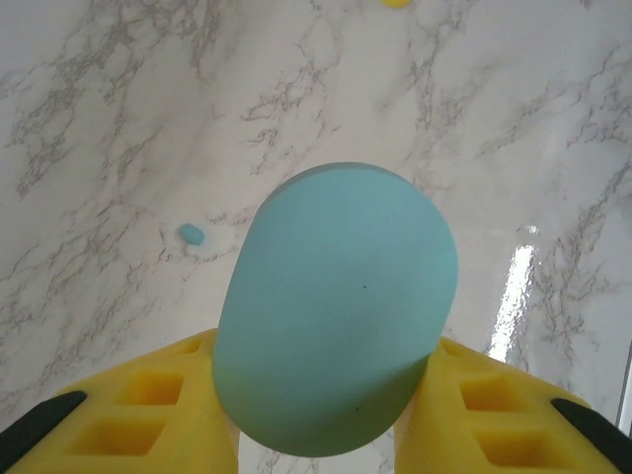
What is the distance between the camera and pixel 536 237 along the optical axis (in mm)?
328

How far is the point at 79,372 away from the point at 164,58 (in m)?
0.30

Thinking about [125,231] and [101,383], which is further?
[125,231]

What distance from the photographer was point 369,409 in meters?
0.07

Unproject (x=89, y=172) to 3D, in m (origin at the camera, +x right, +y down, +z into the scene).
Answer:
(-0.206, -0.059, 0.354)

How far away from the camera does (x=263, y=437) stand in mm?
74

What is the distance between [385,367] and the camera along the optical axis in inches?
2.82

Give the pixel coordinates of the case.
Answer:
(335, 306)

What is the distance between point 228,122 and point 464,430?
35.0cm

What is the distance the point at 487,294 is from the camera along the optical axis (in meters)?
0.32

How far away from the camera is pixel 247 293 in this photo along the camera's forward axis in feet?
0.23

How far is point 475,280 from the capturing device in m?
0.32

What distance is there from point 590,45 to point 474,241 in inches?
9.14

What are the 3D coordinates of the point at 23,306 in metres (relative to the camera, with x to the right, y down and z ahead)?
(-0.248, 0.060, 0.328)

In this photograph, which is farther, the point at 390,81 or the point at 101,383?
the point at 390,81

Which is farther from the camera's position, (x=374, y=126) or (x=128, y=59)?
(x=128, y=59)

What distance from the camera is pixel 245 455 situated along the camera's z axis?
29.6 centimetres

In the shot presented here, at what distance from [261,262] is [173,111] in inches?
13.64
